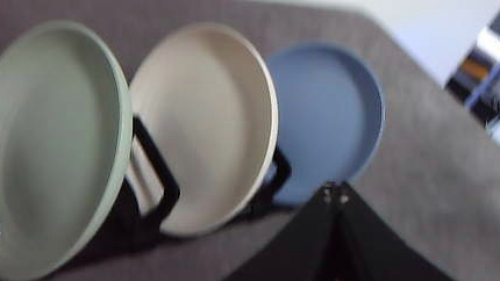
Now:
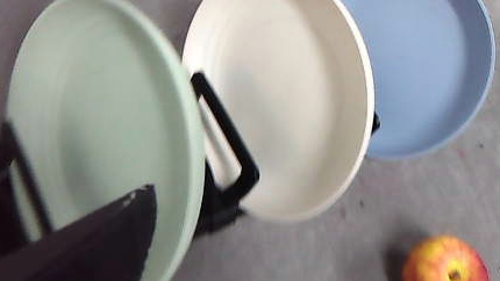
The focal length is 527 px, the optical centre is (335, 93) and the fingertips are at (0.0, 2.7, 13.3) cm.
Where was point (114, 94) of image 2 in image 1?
[61, 110]
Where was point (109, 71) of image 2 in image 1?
[59, 92]
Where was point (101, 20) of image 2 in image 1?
[59, 50]
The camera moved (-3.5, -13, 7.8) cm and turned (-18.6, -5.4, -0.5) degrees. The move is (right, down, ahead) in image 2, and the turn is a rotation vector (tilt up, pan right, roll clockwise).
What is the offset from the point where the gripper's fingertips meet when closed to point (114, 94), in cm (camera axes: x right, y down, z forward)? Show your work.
Same point in image 1: (61, 110)
Lens distortion: small
Without the rotation = (61, 110) rotated by (18.6, 5.4, 0.5) degrees = (112, -65)
Disparity in y = -65 − 94 = -159 px
Pixels from centre = -65 − 93 = -158 px
Depth = (focal length × move down − pixels from centre × move ahead) ÷ disparity = (527 × (-13) − (-158) × 7.8) ÷ (-159) = (-6851 − (-1232.4)) ÷ (-159) = -5618.6 ÷ (-159) = 35.3 cm
Right of the camera = (x − centre x) × depth ÷ focal length = (114 − 335) × 35.3 ÷ 527 = -14.8 cm
Down from the camera = (y − centre y) × depth ÷ focal length = (94 − 93) × 35.3 ÷ 527 = 0.1 cm
From the fingertips = (right, down, depth) − fingertips = (-14.8, 0.1, 35.3) − (0.0, 2.7, 13.3) = (-14.8, -2.6, 22.0) cm
Is that point where the fingertips would close? no
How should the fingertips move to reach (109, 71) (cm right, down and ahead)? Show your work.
Same point in image 1: (59, 92)
Lens distortion: small
Without the rotation = (59, 92) rotated by (18.6, 5.4, 0.5) degrees = (108, -84)
Disparity in y = -84 − 71 = -155 px
Pixels from centre = -84 − 93 = -177 px
Depth = (focal length × move down − pixels from centre × move ahead) ÷ disparity = (527 × (-13) − (-177) × 7.8) ÷ (-155) = (-6851 − (-1380.6)) ÷ (-155) = -5470.4 ÷ (-155) = 35.3 cm
Right of the camera = (x − centre x) × depth ÷ focal length = (109 − 335) × 35.3 ÷ 527 = -15.1 cm
Down from the camera = (y − centre y) × depth ÷ focal length = (71 − 93) × 35.3 ÷ 527 = -1.5 cm
From the fingertips = (right, down, depth) − fingertips = (-15.1, -1.5, 35.3) − (0.0, 2.7, 13.3) = (-15.1, -4.2, 22.0) cm
Is that point where the fingertips would close? no
